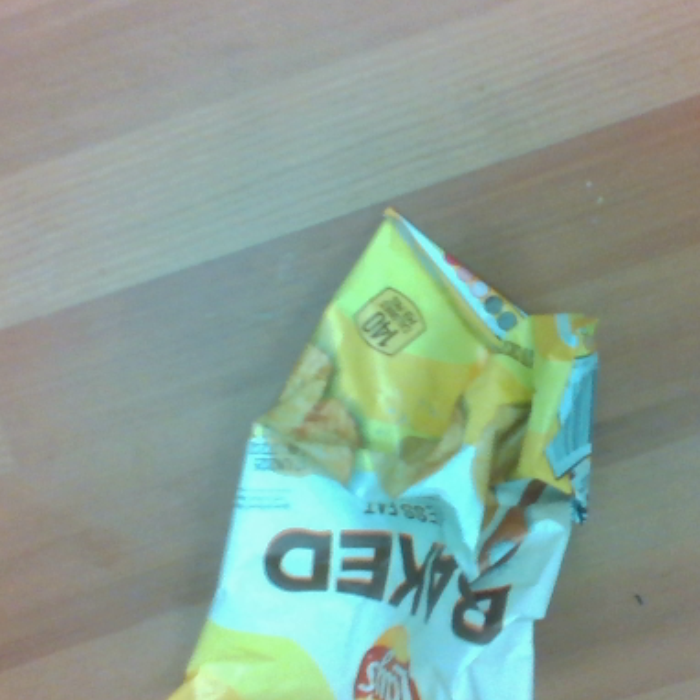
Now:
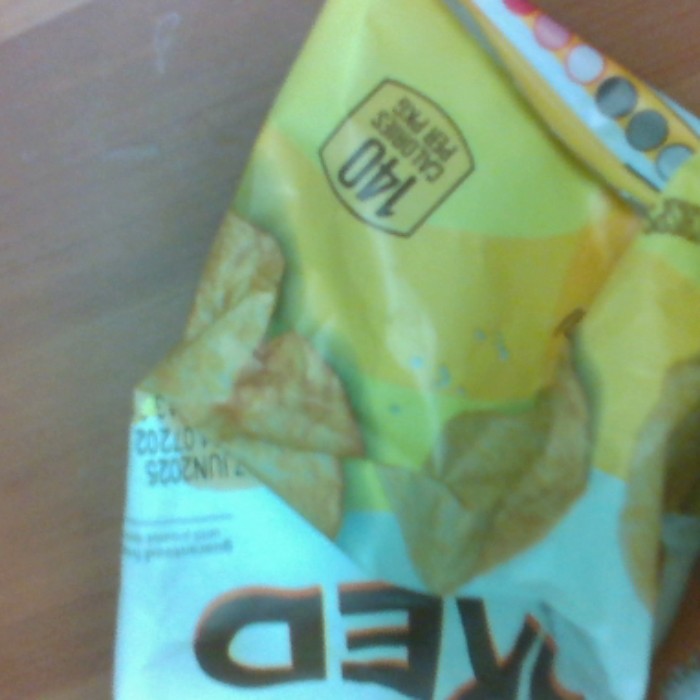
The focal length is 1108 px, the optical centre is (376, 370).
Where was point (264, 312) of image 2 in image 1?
[320, 389]
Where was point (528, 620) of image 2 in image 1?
[433, 544]
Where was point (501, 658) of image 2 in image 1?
[418, 566]
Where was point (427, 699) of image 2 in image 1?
[380, 598]
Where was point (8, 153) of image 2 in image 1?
[200, 311]
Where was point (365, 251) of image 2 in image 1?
[371, 362]
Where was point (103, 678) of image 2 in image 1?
[201, 604]
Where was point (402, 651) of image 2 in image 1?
[369, 573]
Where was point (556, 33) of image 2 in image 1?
[467, 275]
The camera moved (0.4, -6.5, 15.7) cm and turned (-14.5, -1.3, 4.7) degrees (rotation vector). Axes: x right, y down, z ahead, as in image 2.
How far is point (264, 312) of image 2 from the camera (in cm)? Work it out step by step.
In image 1: (320, 389)
Lens distortion: small
Corrected for the turn = (320, 389) rotated by (14.5, 1.3, -4.7) degrees = (334, 108)
Parallax in y = 108 - 312 = -204 px
Pixels from centre = 108 - 370 = -262 px
Depth = (focal length * move down - pixels from centre * move ahead) / parallax = (1108 * (-6.5) - (-262) * 15.7) / (-204) = (-7202 - (-4113.4)) / (-204) = -3088.6 / (-204) = 15.1 cm
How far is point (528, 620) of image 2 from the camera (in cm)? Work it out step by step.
In image 1: (433, 544)
Lens distortion: small
Corrected for the turn = (433, 544) rotated by (14.5, 1.3, -4.7) degrees = (460, 256)
Parallax in y = 256 - 620 = -364 px
Pixels from centre = 256 - 370 = -114 px
Depth = (focal length * move down - pixels from centre * move ahead) / parallax = (1108 * (-6.5) - (-114) * 15.7) / (-364) = (-7202 - (-1789.8)) / (-364) = -5412.2 / (-364) = 14.9 cm
